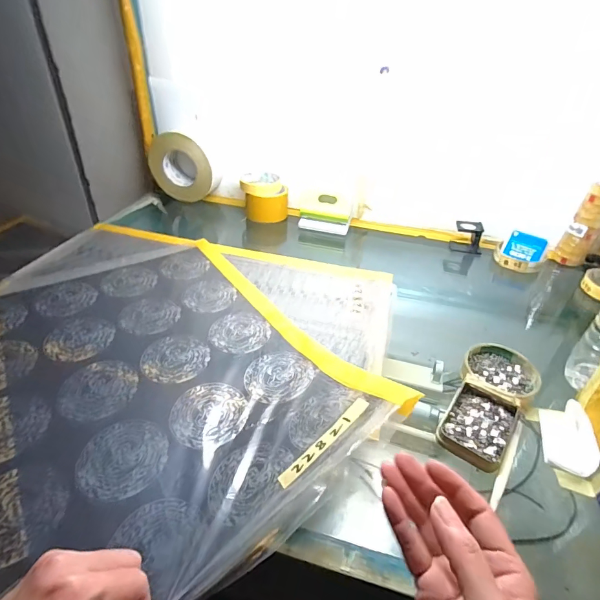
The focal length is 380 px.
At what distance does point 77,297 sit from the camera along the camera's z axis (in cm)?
54.1

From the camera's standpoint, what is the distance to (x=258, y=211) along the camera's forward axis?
791 millimetres

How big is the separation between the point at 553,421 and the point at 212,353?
1.283 ft

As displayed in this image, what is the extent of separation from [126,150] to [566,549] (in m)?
1.130

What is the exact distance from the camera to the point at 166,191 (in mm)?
814

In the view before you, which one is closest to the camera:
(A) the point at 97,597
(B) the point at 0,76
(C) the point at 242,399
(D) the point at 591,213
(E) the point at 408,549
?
(A) the point at 97,597

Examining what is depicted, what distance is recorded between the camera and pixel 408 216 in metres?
0.925

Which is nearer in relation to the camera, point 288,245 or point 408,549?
point 408,549

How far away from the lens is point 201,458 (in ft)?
1.172

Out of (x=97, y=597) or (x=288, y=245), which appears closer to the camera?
(x=97, y=597)

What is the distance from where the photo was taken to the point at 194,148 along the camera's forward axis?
755 millimetres

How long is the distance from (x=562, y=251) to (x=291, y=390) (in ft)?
2.012

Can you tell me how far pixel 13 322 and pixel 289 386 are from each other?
0.376m

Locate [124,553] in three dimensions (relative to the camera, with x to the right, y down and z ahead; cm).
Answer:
(-11.4, 16.4, 24.5)

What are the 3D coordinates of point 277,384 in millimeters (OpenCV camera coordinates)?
(-25, 95, 424)

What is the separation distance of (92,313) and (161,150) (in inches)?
17.20

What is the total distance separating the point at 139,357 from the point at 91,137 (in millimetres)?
752

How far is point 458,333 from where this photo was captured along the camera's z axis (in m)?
0.868

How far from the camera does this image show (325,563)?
0.300 m

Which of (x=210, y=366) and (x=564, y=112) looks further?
(x=564, y=112)

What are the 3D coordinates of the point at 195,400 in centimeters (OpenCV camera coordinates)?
(-11.3, 10.8, 40.7)

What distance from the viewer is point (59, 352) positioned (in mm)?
454

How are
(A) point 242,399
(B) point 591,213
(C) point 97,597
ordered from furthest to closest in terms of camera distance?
(B) point 591,213, (A) point 242,399, (C) point 97,597
